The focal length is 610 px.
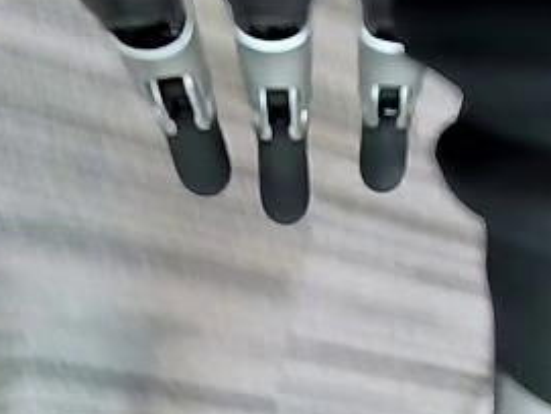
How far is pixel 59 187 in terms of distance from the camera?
53.5cm

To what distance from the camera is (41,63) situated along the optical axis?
21.90 inches

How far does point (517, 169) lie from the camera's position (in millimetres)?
65

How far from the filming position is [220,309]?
549 millimetres

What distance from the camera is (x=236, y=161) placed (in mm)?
578

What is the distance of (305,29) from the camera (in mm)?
135

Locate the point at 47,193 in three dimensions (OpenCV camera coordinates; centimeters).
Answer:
(-18.2, -0.7, 53.1)

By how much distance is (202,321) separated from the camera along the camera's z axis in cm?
54.3

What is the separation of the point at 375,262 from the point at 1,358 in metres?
0.33

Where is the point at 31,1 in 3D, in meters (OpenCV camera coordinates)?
(-0.195, -0.162, 0.567)

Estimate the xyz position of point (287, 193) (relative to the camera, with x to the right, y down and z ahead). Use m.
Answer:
(0.004, -0.003, 0.179)

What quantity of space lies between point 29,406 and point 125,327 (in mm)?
94

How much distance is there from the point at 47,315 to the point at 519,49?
0.50 m

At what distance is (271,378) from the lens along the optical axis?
54.7cm

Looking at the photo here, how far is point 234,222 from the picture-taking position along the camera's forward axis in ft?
1.86
